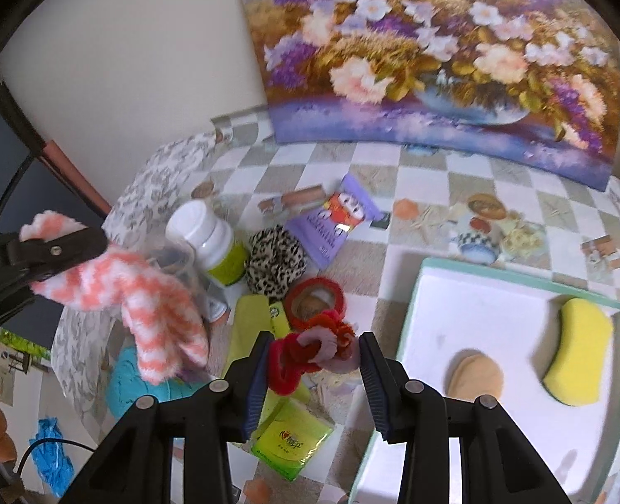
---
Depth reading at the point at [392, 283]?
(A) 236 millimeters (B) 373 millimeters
(A)
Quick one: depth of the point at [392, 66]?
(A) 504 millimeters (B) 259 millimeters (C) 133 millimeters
(B)
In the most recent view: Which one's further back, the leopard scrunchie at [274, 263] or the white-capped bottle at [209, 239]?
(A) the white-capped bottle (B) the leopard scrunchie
(B)
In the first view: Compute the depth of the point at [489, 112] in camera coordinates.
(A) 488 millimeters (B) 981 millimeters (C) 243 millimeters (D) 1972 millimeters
(C)
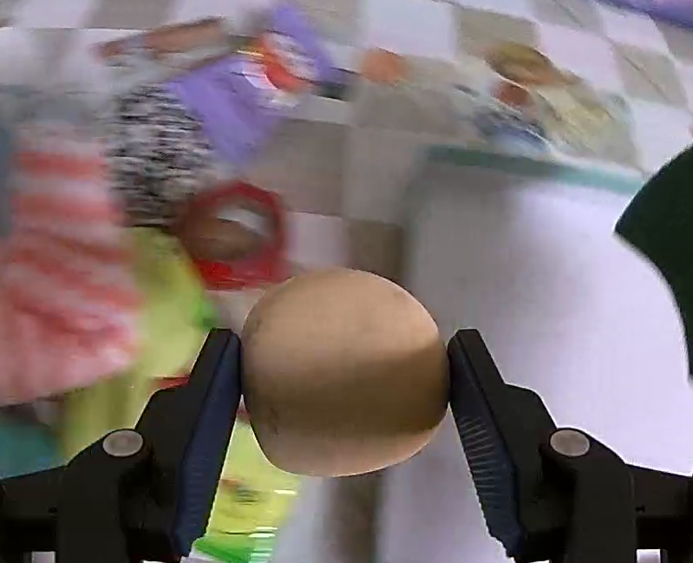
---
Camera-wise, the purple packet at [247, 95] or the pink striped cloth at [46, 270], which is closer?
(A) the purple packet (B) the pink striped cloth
(B)
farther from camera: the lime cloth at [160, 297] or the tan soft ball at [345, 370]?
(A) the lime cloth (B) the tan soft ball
(A)
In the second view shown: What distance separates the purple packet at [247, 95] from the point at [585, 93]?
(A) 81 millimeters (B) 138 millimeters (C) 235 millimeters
(C)
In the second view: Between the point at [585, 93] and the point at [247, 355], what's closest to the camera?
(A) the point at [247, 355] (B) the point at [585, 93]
(A)
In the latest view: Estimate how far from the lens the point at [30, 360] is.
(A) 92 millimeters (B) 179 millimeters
(B)
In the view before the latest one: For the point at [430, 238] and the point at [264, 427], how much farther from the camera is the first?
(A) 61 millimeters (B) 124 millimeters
(A)
